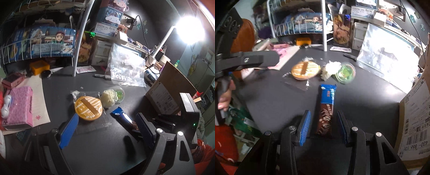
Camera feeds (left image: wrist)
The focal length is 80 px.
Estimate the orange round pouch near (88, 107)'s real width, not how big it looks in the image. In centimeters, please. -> 7 centimeters
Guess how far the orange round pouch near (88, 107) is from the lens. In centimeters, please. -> 19 centimeters
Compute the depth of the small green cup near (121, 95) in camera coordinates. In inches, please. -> 10 inches
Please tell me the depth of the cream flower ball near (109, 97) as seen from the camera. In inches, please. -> 9 inches
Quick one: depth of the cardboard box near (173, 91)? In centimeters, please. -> 22 centimeters
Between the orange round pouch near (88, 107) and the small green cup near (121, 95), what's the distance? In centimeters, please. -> 11 centimeters
